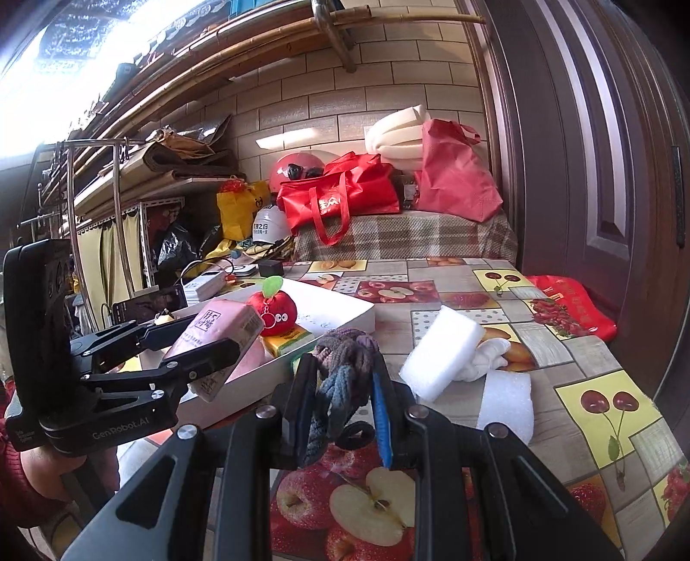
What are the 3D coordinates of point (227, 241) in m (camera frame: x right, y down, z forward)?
(-0.508, -0.231, 1.094)

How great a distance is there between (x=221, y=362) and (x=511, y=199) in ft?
3.067

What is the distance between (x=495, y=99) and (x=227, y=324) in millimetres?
1060

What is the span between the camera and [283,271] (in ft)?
2.334

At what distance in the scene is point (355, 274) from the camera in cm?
65.6

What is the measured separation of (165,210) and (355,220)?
38.85 inches

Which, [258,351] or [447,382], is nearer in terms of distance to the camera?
[447,382]

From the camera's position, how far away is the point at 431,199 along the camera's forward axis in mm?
764

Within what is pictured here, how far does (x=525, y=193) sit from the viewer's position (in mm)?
633

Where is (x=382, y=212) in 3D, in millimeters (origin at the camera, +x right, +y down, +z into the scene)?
(131, -264, 836)

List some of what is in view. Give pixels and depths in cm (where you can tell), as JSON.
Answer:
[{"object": "box", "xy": [345, 306], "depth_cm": 40.3}, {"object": "tissues", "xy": [220, 328], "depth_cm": 16.5}, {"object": "white cloth", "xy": [487, 353], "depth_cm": 24.4}, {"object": "fruit-print tablecloth", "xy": [603, 405]}]

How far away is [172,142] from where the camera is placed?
79.0 centimetres

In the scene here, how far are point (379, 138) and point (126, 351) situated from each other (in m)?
0.921

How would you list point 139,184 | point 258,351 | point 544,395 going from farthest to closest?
point 139,184
point 258,351
point 544,395

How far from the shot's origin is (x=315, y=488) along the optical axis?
0.513ft

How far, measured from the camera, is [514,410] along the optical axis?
17.8 cm

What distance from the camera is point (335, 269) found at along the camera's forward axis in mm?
699

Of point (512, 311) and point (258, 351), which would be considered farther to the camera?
point (512, 311)
